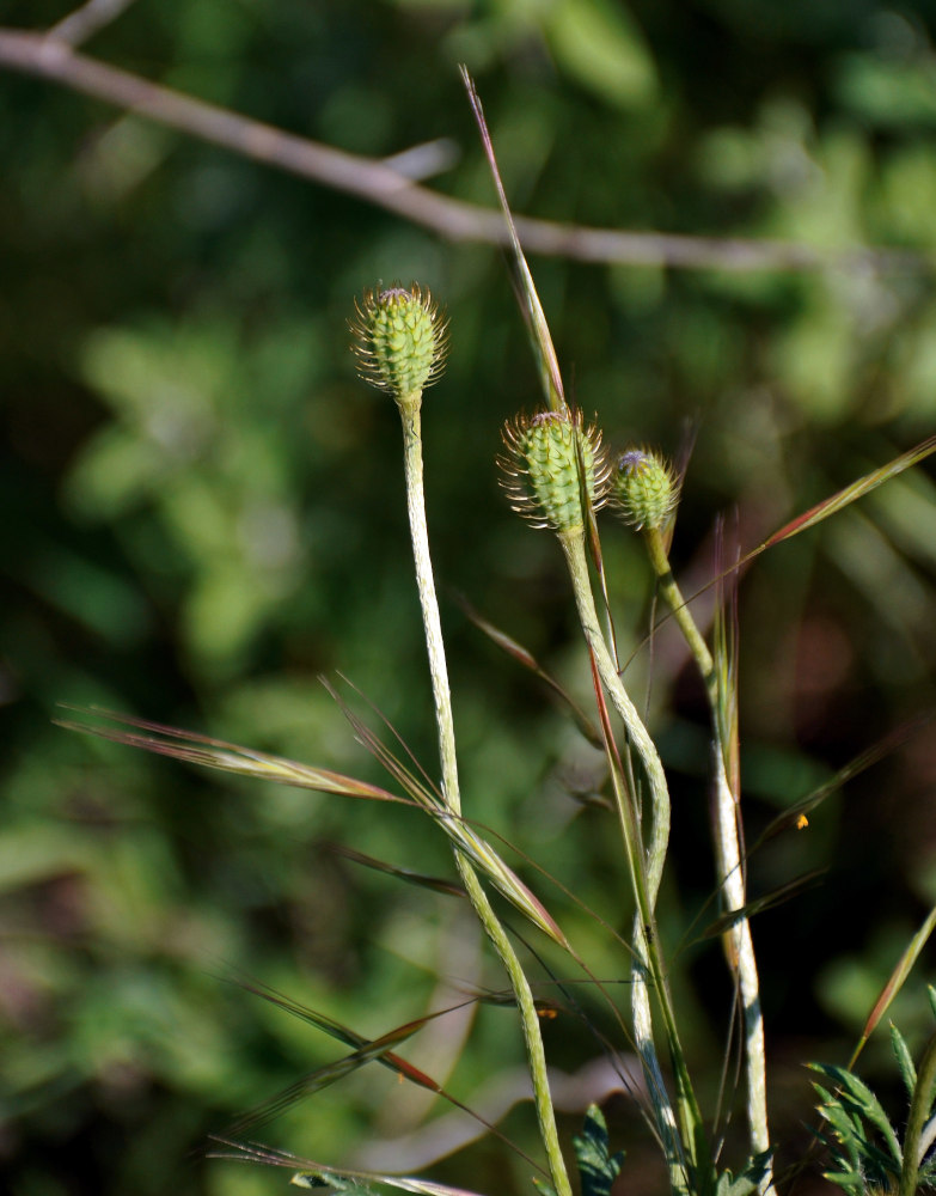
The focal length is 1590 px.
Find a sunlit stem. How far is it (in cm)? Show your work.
Position in the image: (725, 854)
Edge pixels: (658, 529), (772, 1184)
Span in the image = √((772 - 658)² + (1184 - 529)²) = 665 px
Real span ≈ 8.0 cm
Distance = focal length · real span / span in the image = 1590 · 8.0 / 665 = 19.1 cm
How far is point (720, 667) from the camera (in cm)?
19.5
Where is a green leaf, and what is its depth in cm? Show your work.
Position in the image: (861, 1104)
Edge pixels: (825, 1063), (901, 1158)
Span in the image = √((901 - 825)² + (1158 - 1063)²) = 122 px
Real span ≈ 1.4 cm
Distance = focal length · real span / span in the image = 1590 · 1.4 / 122 = 18.2 cm
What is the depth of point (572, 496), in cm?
18.1
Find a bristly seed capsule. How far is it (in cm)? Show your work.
Position in the image: (552, 468)
Edge pixels: (543, 412), (564, 531)
Span in the image = √((564 - 543)² + (531 - 412)²) = 121 px
Real span ≈ 1.4 cm
Distance = focal length · real span / span in the image = 1590 · 1.4 / 121 = 18.4 cm
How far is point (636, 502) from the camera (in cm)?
18.8
